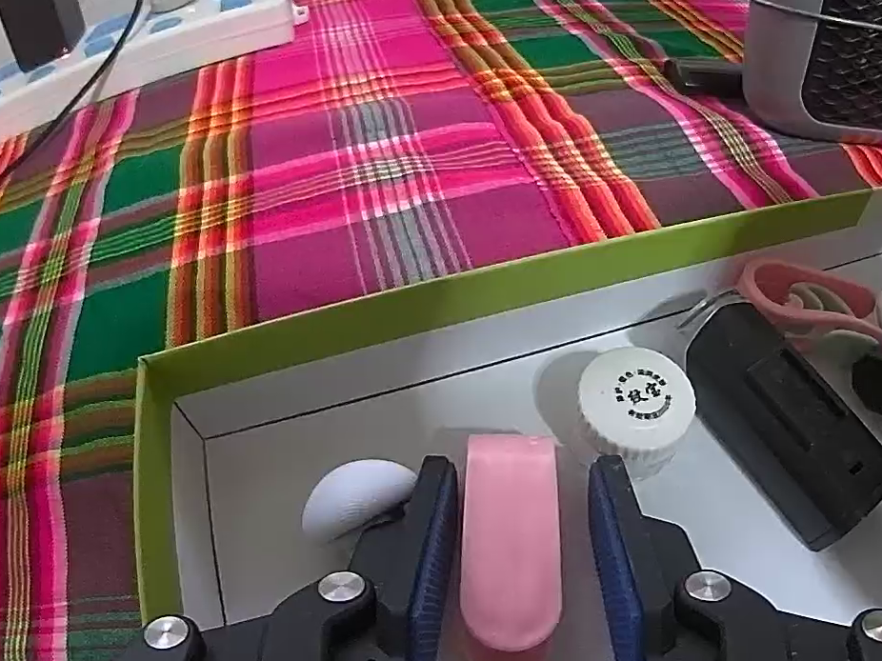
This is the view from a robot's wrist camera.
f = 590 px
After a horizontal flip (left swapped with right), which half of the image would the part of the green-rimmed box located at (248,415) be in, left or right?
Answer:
right
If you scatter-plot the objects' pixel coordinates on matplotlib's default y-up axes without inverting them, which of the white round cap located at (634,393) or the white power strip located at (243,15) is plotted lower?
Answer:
the white power strip
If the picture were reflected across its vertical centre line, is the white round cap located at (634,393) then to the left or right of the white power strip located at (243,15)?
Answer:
left
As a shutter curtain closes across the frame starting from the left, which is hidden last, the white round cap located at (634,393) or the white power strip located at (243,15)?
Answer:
the white round cap
